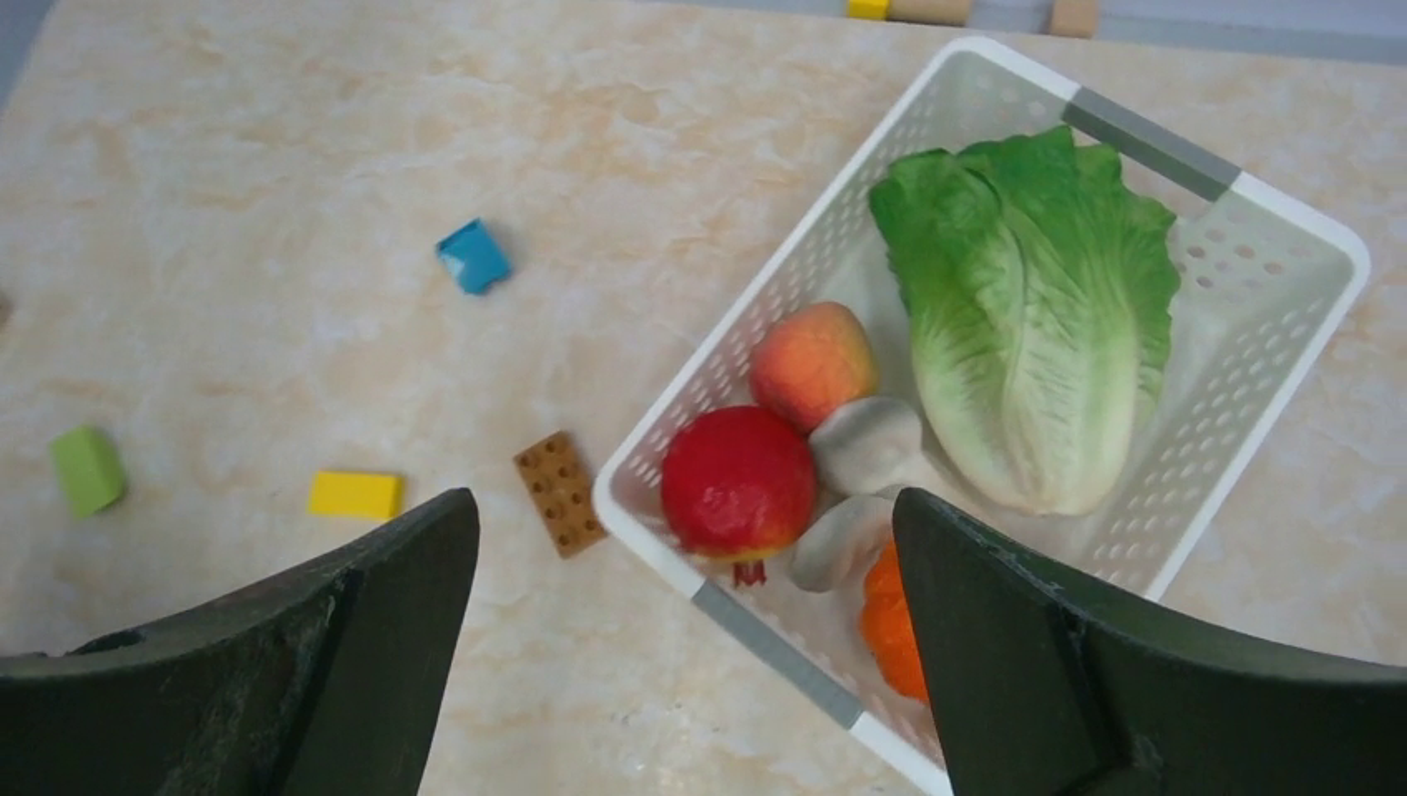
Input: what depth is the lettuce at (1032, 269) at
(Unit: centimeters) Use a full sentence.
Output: The camera is separated from the lettuce at (1032, 269) by 30.0 cm.
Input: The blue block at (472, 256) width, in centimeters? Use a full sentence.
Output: Measured across, the blue block at (472, 256) comes to 3.3 cm.
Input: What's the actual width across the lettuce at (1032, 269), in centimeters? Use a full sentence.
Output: The lettuce at (1032, 269) measures 12.2 cm across.
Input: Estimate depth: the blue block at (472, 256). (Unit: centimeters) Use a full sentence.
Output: From the lens, the blue block at (472, 256) is about 41.5 cm away.
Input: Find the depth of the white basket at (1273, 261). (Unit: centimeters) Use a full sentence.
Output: The estimated depth of the white basket at (1273, 261) from the camera is 32.3 cm.
